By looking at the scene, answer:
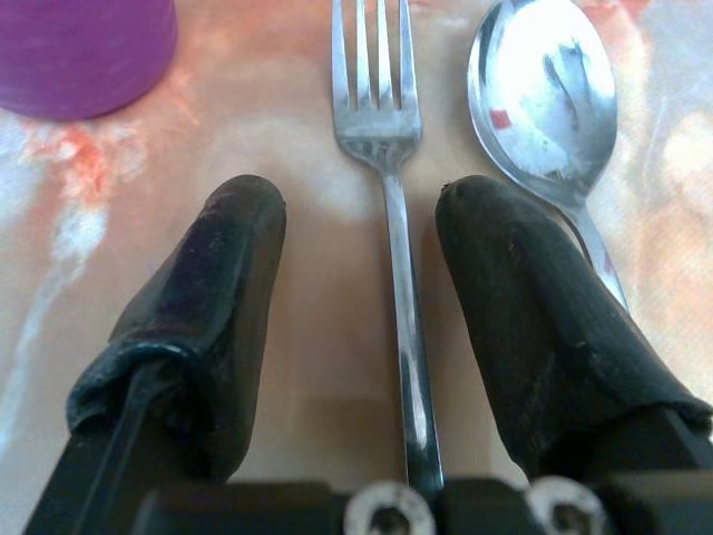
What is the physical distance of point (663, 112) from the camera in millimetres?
127

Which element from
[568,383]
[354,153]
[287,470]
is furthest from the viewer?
[354,153]

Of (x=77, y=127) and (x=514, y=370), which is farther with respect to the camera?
(x=77, y=127)

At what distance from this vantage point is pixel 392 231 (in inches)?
4.17

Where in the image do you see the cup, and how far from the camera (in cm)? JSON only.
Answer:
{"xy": [84, 51], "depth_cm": 9.8}

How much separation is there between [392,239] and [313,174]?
28mm

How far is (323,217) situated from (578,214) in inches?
2.51

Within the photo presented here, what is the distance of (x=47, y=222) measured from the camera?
0.355 feet

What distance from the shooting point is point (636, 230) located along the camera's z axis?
0.113 m

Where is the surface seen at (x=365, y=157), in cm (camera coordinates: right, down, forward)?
(0.3, -2.7, 11.4)

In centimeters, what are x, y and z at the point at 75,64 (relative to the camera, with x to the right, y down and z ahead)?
(-6.2, -4.5, 10.0)

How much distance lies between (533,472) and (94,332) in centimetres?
9.2

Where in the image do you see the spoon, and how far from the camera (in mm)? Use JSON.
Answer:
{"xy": [539, 94], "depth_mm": 117}

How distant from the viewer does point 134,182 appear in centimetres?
11.3

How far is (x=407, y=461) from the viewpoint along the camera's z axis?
0.086m

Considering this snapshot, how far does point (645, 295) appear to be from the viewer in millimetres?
107

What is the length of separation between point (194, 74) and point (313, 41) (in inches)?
1.38

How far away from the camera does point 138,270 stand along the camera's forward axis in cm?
10.6

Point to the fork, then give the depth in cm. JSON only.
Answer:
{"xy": [389, 202], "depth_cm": 10.9}

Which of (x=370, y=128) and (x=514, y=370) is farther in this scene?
(x=370, y=128)
